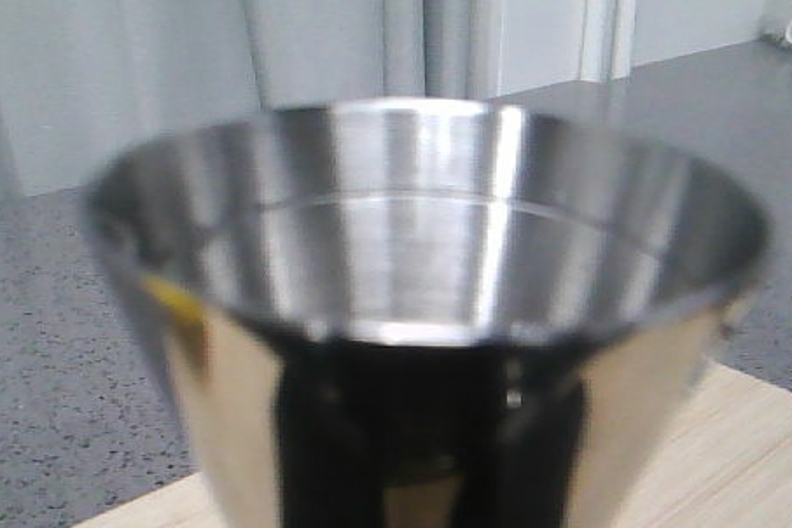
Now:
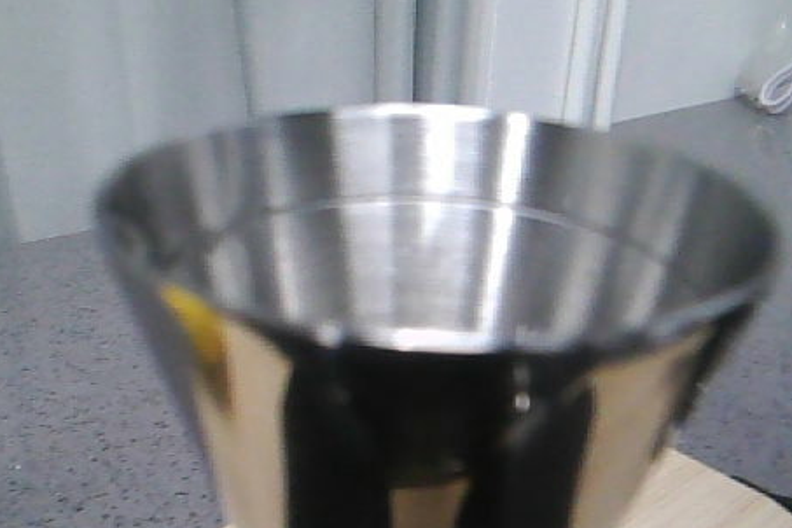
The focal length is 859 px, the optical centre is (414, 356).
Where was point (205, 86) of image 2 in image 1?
[208, 30]
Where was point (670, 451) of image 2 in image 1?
[722, 367]
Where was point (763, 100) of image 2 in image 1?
[789, 39]
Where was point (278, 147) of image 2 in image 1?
moved
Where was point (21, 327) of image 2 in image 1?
[24, 275]
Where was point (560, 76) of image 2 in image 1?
[577, 19]
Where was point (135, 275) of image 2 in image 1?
on the gripper
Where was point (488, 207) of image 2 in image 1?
moved
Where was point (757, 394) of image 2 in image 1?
out of view
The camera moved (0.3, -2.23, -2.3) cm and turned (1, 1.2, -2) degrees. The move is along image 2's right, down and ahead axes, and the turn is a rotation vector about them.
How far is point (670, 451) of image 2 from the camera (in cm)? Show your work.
In image 1: (722, 367)
Lens distortion: small
Corrected for the turn = (722, 367) rotated by (-1, -1.2, 2) degrees = (701, 392)
Shift in y = 392 − 451 = -59 px
Pixels from centre = 392 − 356 = 36 px
Depth = (focal length × move down − pixels from centre × move ahead) ÷ shift = (859 × (-2.23) − 36 × (-2.3)) ÷ (-59) = (-1915.57 − (-82.8)) ÷ (-59) = -1832.77 ÷ (-59) = 31.1 cm
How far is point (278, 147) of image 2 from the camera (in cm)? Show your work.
In image 1: it moved, so can't triangulate
Depth by eye ≈ 10.4 cm
